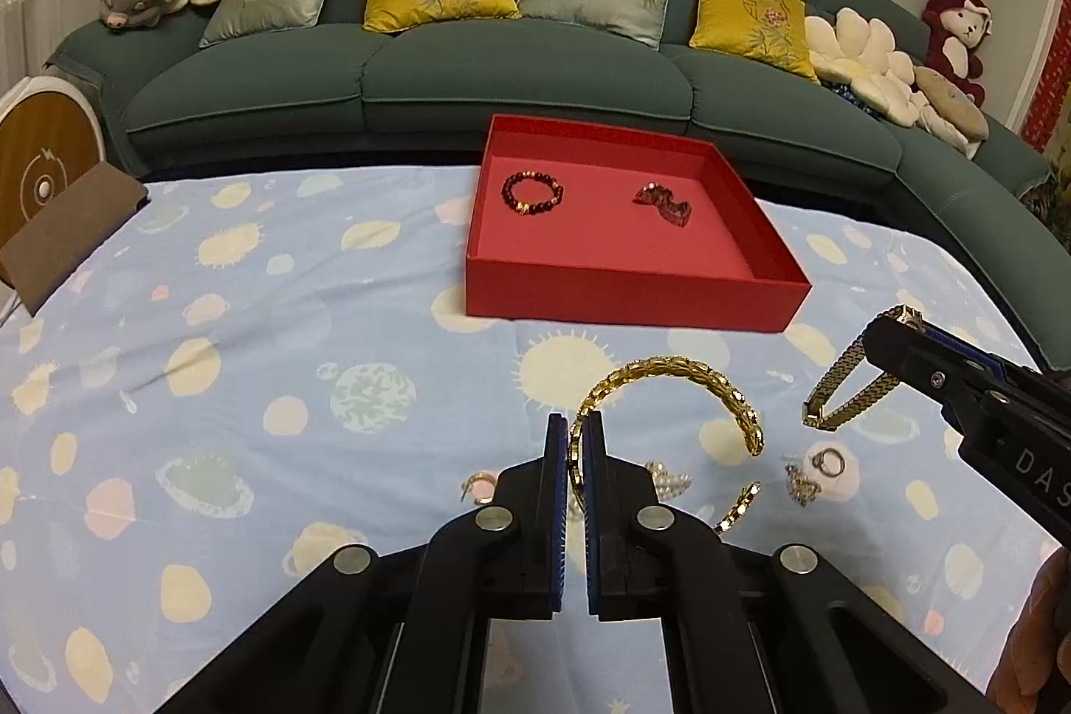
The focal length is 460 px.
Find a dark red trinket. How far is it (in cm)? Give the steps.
Position in the image: (664, 204)
Endpoints: (640, 188), (689, 218)
Span in the image = sqrt((689 - 640)**2 + (218 - 188)**2) = 57 px
Physical span ~ 5.5 cm
Distance from the camera = focal length * physical span / span in the image = 460 * 5.5 / 57 = 44.4 cm
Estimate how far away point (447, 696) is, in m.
0.038
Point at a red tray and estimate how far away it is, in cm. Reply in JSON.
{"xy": [629, 300], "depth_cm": 29.4}
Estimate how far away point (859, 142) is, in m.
0.990
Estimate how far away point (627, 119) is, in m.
0.899
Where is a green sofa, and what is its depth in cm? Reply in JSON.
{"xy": [518, 71], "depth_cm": 82.5}
